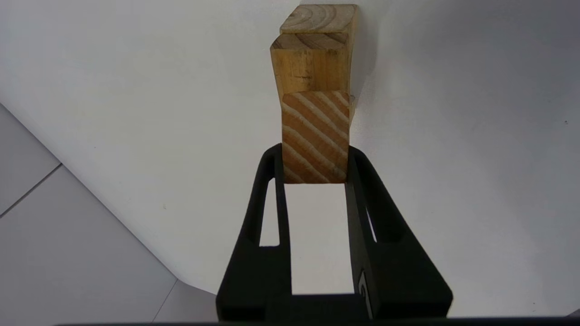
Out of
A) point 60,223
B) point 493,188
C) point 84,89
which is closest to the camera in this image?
point 493,188

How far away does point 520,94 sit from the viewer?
0.445ft

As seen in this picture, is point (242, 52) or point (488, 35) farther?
point (242, 52)

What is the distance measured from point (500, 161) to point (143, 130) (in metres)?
0.282

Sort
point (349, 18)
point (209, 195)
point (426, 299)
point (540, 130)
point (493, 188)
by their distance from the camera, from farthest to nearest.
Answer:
point (209, 195) > point (493, 188) > point (540, 130) > point (349, 18) > point (426, 299)

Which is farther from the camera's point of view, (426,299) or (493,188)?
(493,188)

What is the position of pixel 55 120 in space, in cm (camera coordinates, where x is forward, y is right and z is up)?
(31.9, -26.3, 5.2)

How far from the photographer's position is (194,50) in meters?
0.183

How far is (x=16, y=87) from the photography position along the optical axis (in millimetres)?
295

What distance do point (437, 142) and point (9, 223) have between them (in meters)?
0.488

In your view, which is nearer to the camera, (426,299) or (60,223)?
(426,299)

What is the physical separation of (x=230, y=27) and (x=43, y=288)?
48.0cm

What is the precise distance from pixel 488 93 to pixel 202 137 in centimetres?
20.4

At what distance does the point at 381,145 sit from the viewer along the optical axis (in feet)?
0.612

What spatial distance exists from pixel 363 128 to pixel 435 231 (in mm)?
113

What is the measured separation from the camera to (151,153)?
30.0cm

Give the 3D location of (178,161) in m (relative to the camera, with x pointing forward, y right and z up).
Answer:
(0.291, -0.116, 0.006)

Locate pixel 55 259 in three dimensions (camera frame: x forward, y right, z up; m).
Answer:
(0.423, -0.349, -0.135)

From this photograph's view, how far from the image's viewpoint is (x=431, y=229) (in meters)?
0.231

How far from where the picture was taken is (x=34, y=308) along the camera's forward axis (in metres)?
0.408

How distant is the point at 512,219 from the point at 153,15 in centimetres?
26.4

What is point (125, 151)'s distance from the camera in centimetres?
31.6

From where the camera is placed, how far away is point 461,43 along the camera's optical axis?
5.09 inches
